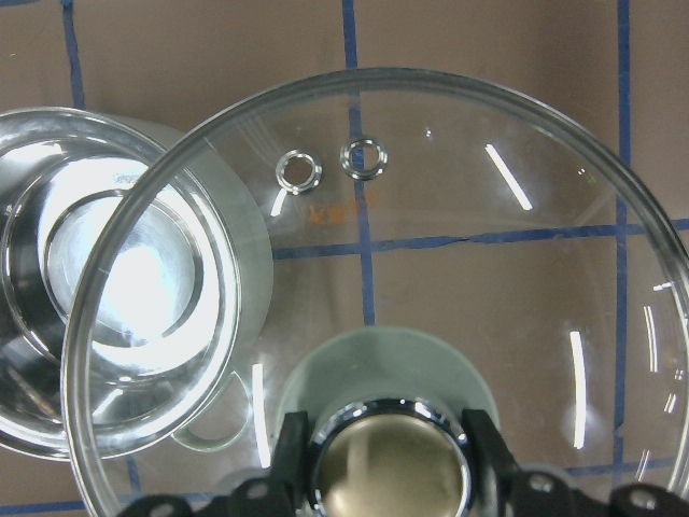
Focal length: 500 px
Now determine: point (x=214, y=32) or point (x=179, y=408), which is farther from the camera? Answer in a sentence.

Checking point (x=214, y=32) against point (x=179, y=408), the farther from the camera turns out to be point (x=214, y=32).

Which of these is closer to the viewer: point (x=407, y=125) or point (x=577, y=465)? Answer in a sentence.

Out of point (x=407, y=125) and point (x=577, y=465), closest to the camera is point (x=407, y=125).

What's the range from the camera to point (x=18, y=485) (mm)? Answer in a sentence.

Seen from the camera, point (x=18, y=485) lies at a depth of 486 mm.

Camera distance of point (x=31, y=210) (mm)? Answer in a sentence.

By my estimate, point (x=31, y=210) is 403 mm from the camera.

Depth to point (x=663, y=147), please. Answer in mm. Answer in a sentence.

The picture puts point (x=663, y=147) at a depth of 442 mm.

